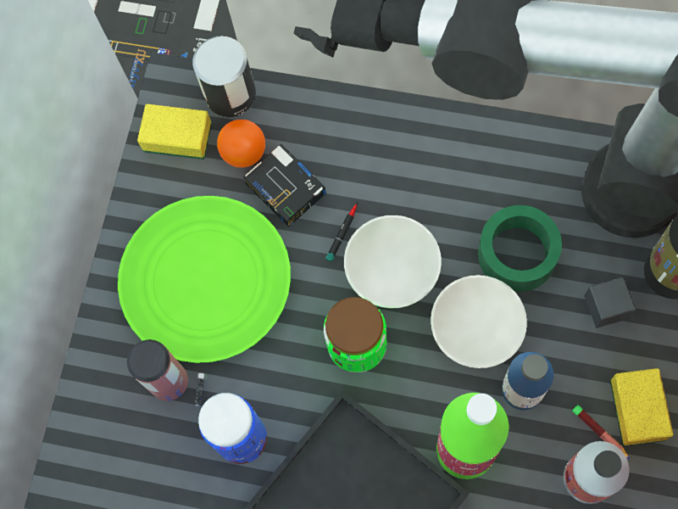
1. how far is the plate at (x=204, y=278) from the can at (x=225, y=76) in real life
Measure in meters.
0.27m
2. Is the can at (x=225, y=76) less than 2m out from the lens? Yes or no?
yes
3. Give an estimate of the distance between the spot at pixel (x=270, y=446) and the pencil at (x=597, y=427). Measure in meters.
0.42m
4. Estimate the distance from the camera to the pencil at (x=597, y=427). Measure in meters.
1.44m
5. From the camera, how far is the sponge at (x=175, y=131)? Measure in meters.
1.57m
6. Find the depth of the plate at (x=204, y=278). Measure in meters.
1.54m
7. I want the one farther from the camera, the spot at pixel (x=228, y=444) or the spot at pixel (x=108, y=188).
the spot at pixel (x=108, y=188)
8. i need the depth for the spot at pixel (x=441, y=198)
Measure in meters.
1.56m
